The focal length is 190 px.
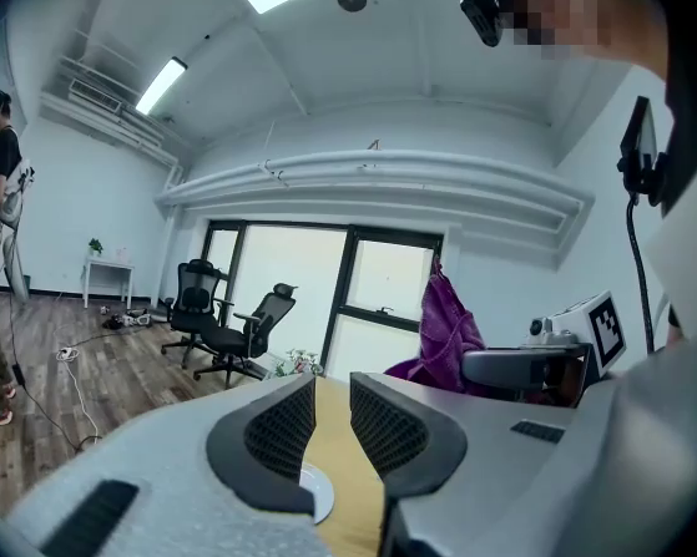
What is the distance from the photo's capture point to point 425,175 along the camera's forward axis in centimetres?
124.7

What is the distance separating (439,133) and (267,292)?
2.568m

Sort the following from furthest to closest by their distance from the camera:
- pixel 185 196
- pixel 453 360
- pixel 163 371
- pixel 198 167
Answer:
pixel 198 167
pixel 185 196
pixel 163 371
pixel 453 360

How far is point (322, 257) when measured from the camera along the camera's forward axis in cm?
210.5

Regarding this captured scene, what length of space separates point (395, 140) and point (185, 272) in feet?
8.670

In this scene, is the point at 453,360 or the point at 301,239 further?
the point at 301,239

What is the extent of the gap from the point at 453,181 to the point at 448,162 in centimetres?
22.7

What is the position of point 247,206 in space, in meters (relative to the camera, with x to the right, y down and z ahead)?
(-1.296, -0.954, 2.175)

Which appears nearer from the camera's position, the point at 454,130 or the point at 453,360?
the point at 453,360

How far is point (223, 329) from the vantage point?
5.295ft

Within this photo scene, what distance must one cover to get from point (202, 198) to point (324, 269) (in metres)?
2.479

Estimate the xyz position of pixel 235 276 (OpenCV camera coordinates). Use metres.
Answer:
(-1.661, -0.042, 2.497)

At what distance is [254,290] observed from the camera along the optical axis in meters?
2.359

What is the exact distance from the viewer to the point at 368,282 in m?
1.951

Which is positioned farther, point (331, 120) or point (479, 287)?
point (331, 120)

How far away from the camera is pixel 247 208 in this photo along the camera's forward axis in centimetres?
217.2

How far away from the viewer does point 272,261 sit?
7.635 ft

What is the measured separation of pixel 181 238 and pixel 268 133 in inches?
92.54

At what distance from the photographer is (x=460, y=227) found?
1.447 meters

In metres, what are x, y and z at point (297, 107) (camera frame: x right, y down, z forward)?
(-0.610, -2.220, 1.906)

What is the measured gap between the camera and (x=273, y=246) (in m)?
2.353

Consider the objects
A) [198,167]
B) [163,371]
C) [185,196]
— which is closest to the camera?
[163,371]

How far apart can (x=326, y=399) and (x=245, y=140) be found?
329.1 centimetres
